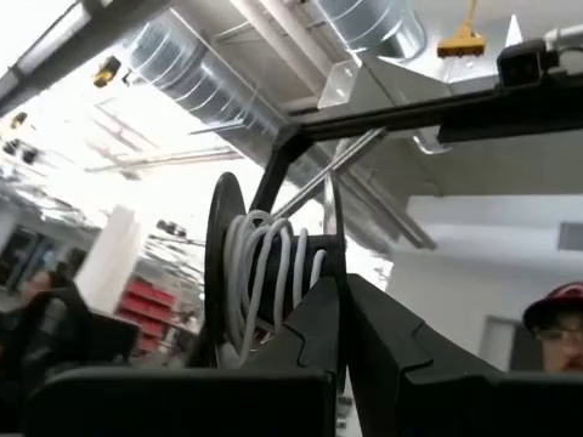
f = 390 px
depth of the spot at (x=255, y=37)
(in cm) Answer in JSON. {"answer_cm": 261.6}
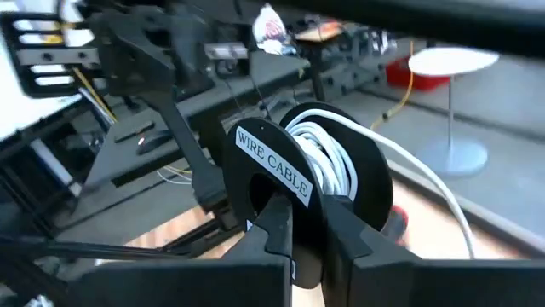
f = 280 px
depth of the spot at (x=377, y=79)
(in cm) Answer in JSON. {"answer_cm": 328.8}
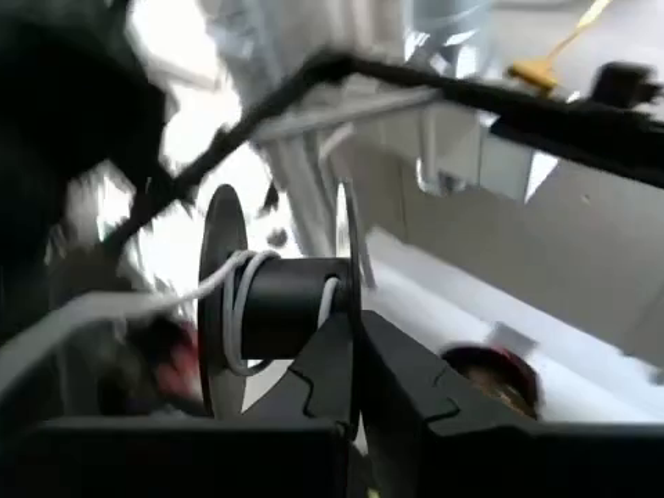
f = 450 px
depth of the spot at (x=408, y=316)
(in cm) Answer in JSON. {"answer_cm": 378.3}
